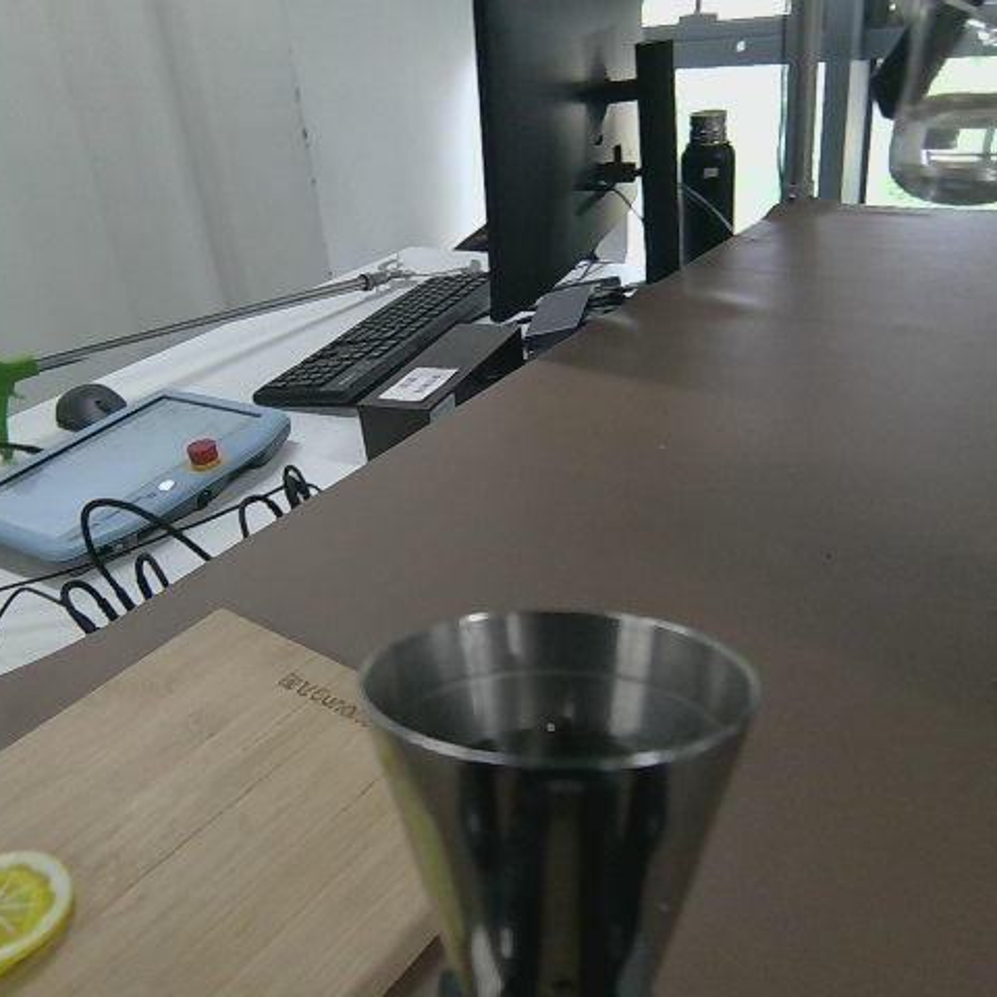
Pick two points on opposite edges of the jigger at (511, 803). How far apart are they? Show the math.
Physical span ~ 3.6 cm
Opposite edges: (395, 803), (721, 803)
Span in pixels = 721 - 395 = 326 px
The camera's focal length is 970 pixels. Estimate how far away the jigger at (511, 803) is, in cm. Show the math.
Depth = focal length * physical span / span in pixels = 970 * 3.6 / 326 = 10.7 cm
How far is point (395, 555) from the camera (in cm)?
58.9
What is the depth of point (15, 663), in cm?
69.5
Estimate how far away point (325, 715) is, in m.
0.446
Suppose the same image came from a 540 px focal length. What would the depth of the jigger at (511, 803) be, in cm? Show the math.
Depth = focal length * physical span / span in pixels = 540 * 3.6 / 326 = 6.0 cm
